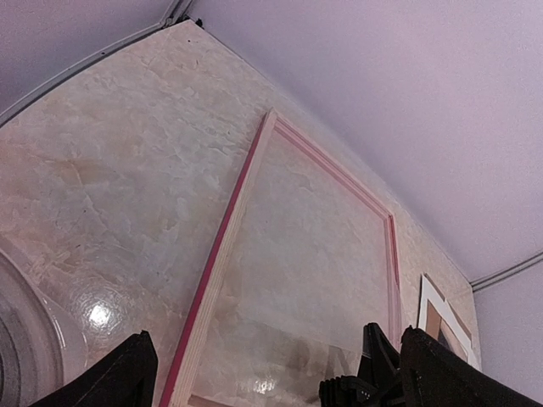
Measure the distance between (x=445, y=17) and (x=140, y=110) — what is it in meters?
0.52

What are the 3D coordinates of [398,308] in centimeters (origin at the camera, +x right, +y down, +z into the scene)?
(21.6, 17.8, 46.2)

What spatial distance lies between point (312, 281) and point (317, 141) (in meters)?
0.28

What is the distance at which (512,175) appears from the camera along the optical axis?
0.57m

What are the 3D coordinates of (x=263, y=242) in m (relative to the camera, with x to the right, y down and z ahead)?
(-0.010, 0.044, 0.342)

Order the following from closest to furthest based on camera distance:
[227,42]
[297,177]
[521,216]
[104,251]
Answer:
[104,251], [297,177], [227,42], [521,216]

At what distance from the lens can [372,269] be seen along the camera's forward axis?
1.526 feet

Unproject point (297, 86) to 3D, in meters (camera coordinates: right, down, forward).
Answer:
(0.051, -0.236, 0.568)

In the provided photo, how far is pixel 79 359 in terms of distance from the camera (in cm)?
15.2

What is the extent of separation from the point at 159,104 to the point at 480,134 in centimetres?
62.0

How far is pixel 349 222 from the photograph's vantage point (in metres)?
0.48

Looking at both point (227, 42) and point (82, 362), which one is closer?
point (82, 362)

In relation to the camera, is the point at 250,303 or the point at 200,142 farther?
the point at 200,142

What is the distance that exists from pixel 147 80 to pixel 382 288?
46.7 centimetres

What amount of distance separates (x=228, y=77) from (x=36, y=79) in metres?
0.30

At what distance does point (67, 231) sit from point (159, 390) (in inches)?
5.81

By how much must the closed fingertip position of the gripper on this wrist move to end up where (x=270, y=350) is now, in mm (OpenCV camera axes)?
(-3, 96, 182)

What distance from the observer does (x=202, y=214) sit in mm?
306

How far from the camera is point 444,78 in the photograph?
1.564 feet

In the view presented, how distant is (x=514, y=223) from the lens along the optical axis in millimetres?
659

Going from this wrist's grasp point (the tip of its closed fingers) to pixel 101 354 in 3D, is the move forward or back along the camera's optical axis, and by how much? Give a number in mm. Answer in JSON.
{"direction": "forward", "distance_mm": 85}

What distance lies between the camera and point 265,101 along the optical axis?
0.49 metres

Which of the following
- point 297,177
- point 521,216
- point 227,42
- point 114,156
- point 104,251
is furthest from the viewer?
point 521,216

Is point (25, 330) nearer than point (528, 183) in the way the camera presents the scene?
Yes

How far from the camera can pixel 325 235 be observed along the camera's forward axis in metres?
0.42

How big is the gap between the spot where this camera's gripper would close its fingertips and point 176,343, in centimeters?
16.7

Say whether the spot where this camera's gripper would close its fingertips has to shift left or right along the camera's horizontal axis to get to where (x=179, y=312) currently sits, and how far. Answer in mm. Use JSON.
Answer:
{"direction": "left", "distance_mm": 81}
